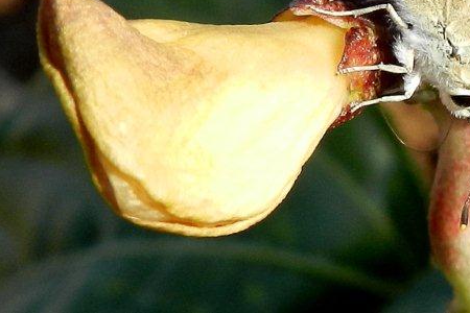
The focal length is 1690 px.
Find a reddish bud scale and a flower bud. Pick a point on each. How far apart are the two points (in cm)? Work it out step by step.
Reddish bud scale: at (356, 41), depth ≈ 8.4 cm
Flower bud: at (191, 106), depth ≈ 7.6 cm
Gap across the image ≈ 0.8 cm
Depth gap = 8.4 - 7.6 = 0.8 cm
Straight-line distance = √(gap across the image² + depth gap²) = √(0.8² + 0.8²) = 1.1 cm
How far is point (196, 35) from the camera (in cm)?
8.0
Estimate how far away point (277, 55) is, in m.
0.081
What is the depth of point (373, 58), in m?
0.085
